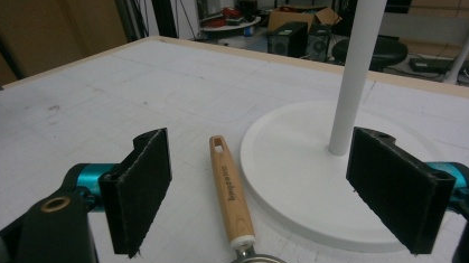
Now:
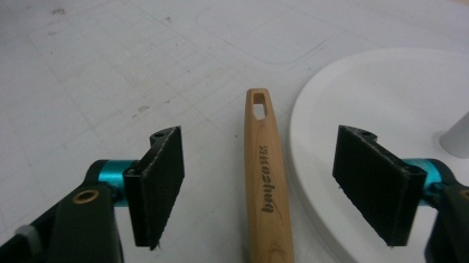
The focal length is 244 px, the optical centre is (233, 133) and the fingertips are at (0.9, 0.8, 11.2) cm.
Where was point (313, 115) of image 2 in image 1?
[254, 148]
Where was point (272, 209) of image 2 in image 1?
[234, 198]
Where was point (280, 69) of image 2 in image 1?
[229, 125]
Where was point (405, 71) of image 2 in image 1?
[306, 115]
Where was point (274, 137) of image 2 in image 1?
[230, 161]
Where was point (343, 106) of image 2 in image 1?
[272, 140]
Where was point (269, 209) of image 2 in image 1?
[232, 199]
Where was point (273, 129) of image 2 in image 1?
[229, 157]
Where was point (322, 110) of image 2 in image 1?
[260, 144]
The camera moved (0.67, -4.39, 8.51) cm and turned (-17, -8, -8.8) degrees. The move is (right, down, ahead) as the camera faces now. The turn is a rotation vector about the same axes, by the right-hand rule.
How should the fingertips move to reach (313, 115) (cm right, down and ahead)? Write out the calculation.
In image 1: (254, 148)
Lens distortion: small
Without the rotation = (254, 148) rotated by (17, 8, 8.8) degrees = (293, 80)
Shift in y = 80 - 115 = -35 px
Pixels from centre = 80 - 133 = -53 px
Depth = (focal length * move down - pixels from centre * move ahead) / shift = (244 * (-4.39) - (-53) * 8.51) / (-35) = (-1071.16 - (-451.03)) / (-35) = -620.13 / (-35) = 17.7 cm
Right of the camera = (x - centre x) * depth / focal length = (313 - 233) * 17.7 / 244 = 5.8 cm
Down from the camera = (y - centre y) * depth / focal length = (115 - 133) * 17.7 / 244 = -1.3 cm
From the fingertips = (right, down, depth) - fingertips = (5.8, -1.3, 17.7) - (0.9, 0.8, 11.2) = (4.9, -2.1, 6.5) cm
Is that point where the fingertips would close? no
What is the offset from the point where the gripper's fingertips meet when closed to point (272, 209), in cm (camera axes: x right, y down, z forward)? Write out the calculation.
In image 1: (234, 198)
Lens distortion: small
Without the rotation = (234, 198) rotated by (17, 8, 8.8) degrees = (264, 127)
Shift in y = 127 - 209 = -82 px
Pixels from centre = 127 - 133 = -6 px
Depth = (focal length * move down - pixels from centre * move ahead) / shift = (244 * (-4.39) - (-6) * 8.51) / (-82) = (-1071.16 - (-51.06)) / (-82) = -1020.1 / (-82) = 12.4 cm
Right of the camera = (x - centre x) * depth / focal length = (272 - 233) * 12.4 / 244 = 2.0 cm
Down from the camera = (y - centre y) * depth / focal length = (209 - 133) * 12.4 / 244 = 3.9 cm
From the fingertips = (right, down, depth) - fingertips = (2.0, 3.9, 12.4) - (0.9, 0.8, 11.2) = (1.1, 3.1, 1.2) cm
Is that point where the fingertips would close? no
